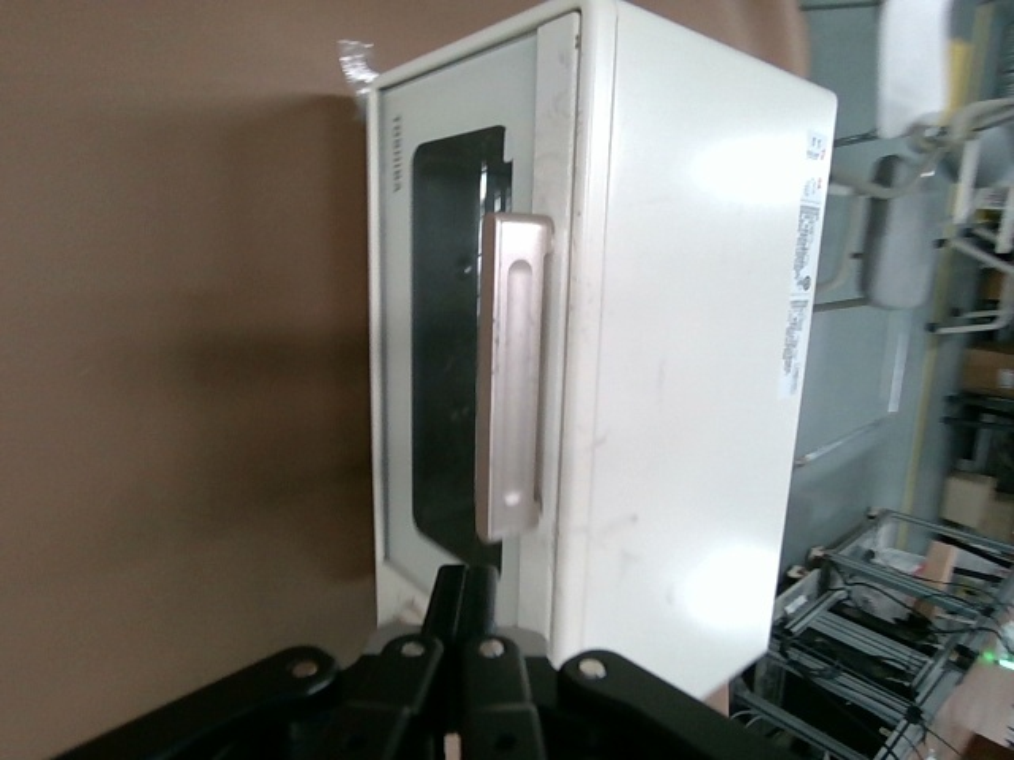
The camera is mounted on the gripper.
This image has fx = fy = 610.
depth reading for the silver bar handle: 0.24 metres
the silver bar handle real width: 0.03 metres
the silver bar handle measured length: 0.13 metres
the cream-white oven observed depth: 0.28 metres
distance from camera to the white sticker: 0.35 metres
